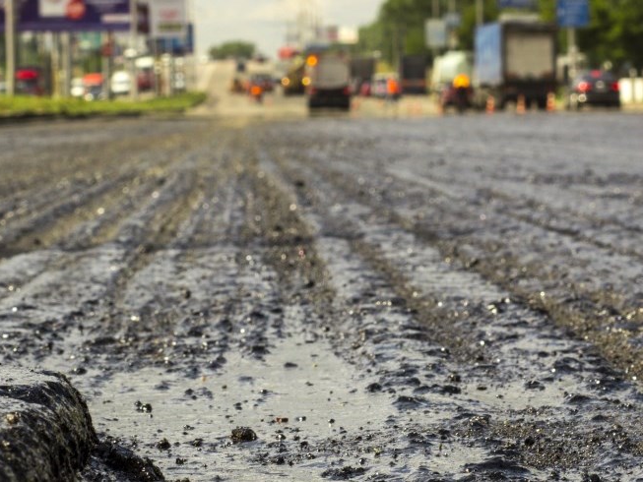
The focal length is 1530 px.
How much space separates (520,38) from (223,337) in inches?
1800

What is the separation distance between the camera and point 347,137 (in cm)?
2286

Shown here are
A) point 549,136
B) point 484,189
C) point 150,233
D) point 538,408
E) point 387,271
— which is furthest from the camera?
point 549,136

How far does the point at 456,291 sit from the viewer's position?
19.1 ft

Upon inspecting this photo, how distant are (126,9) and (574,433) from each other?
6374 centimetres

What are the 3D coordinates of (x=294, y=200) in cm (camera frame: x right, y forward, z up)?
(-18, 1037, 28)

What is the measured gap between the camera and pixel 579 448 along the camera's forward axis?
3374 millimetres

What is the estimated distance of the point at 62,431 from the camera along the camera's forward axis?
9.62 ft

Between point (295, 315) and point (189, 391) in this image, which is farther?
point (295, 315)

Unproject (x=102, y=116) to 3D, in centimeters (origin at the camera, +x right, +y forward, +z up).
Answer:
(-639, 4479, 364)

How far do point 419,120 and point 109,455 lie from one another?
101 ft

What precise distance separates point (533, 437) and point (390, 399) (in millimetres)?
537

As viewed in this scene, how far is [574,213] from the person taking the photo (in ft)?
29.9

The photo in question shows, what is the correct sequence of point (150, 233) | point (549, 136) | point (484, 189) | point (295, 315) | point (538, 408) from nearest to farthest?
point (538, 408), point (295, 315), point (150, 233), point (484, 189), point (549, 136)

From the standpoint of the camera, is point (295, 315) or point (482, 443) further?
point (295, 315)

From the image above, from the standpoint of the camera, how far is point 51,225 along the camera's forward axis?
28.8ft

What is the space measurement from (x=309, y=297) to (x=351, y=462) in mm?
2507

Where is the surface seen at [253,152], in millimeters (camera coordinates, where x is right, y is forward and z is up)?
(-786, 17720, 1020)

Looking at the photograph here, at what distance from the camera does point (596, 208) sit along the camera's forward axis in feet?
31.2

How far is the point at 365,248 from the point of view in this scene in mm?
7347

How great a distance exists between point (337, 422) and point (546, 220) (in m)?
5.15

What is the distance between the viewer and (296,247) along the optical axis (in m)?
7.44

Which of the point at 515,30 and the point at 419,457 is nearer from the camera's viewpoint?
the point at 419,457
